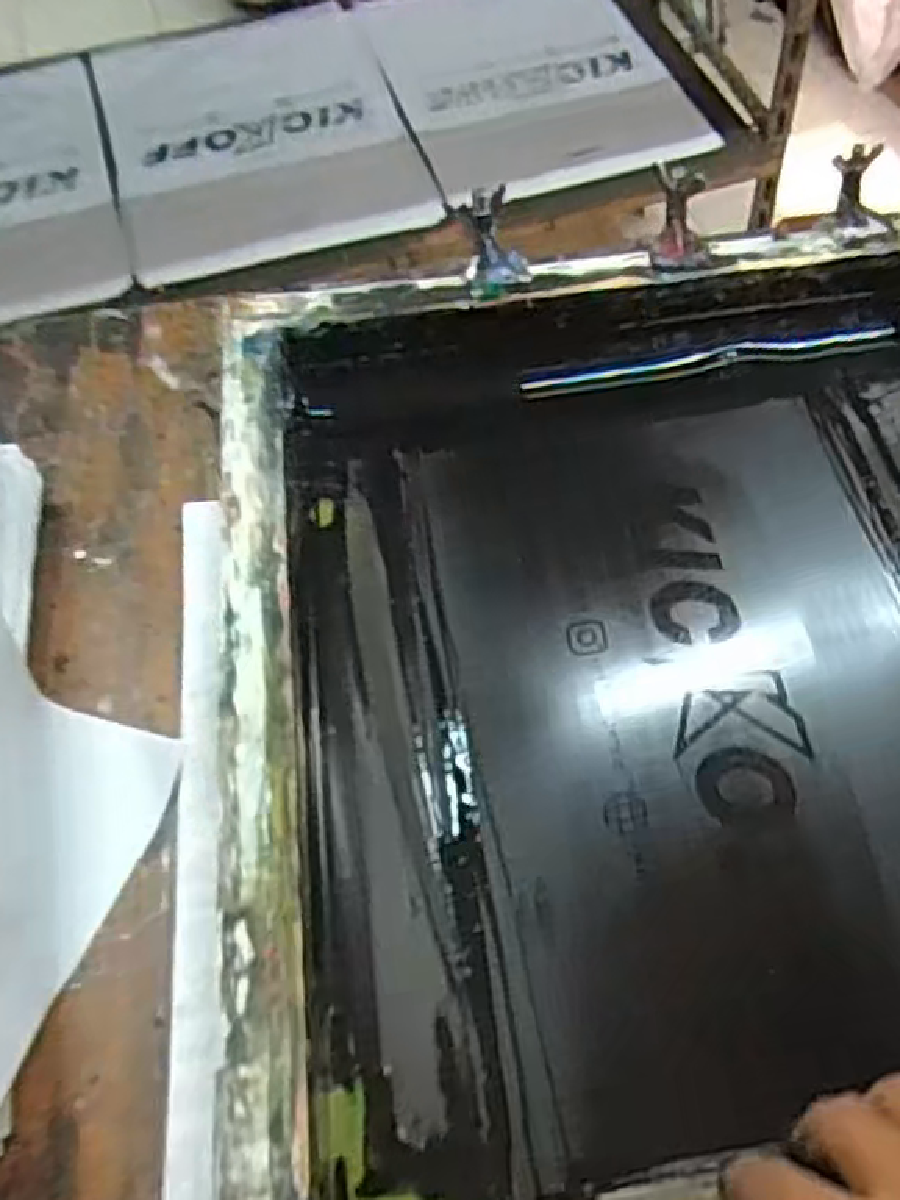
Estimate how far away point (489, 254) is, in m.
0.620
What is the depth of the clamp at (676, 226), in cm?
65.0
